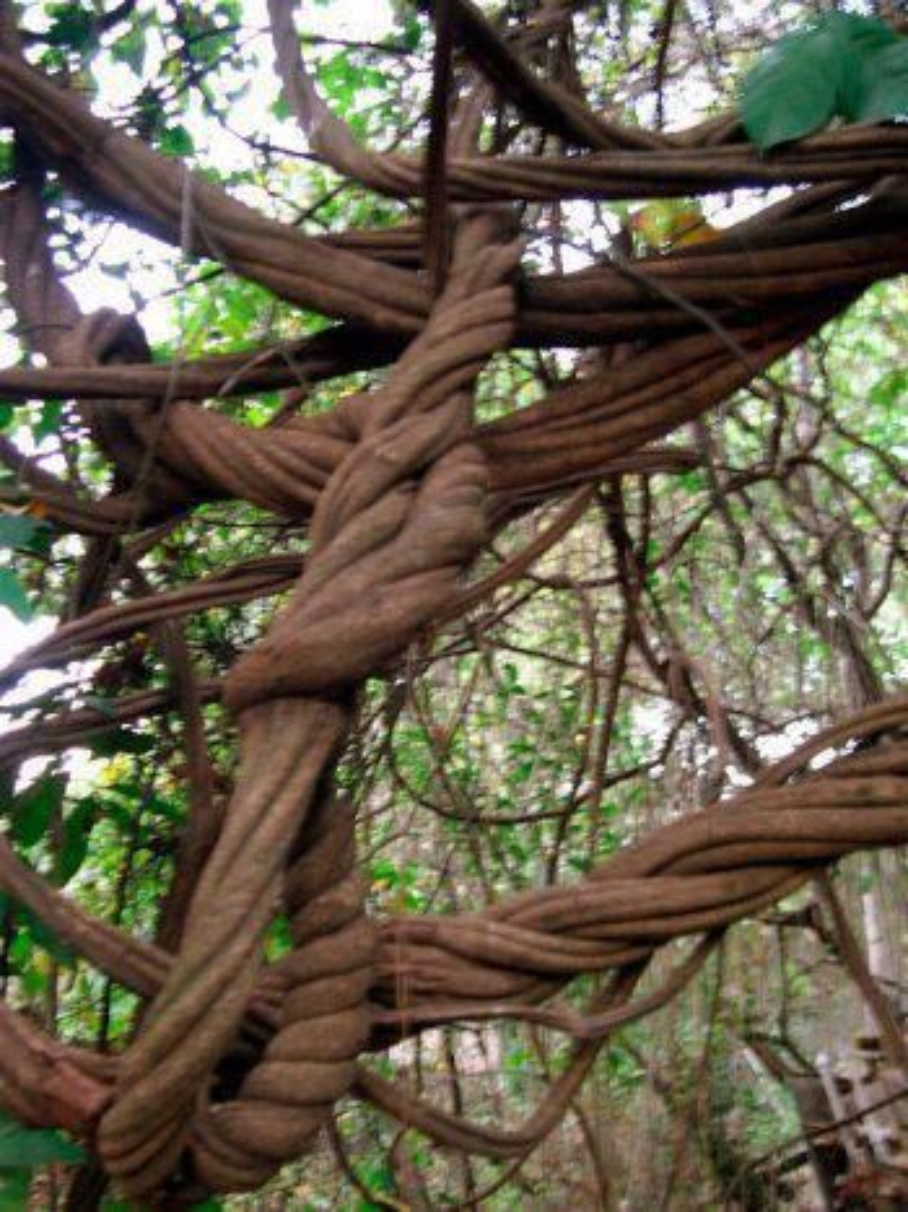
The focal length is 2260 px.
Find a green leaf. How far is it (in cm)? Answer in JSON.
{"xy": [792, 89], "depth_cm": 163.6}
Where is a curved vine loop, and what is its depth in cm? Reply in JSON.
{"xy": [294, 751], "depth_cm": 151.1}
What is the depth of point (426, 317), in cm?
173.3
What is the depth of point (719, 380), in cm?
184.0
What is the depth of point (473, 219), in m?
1.743
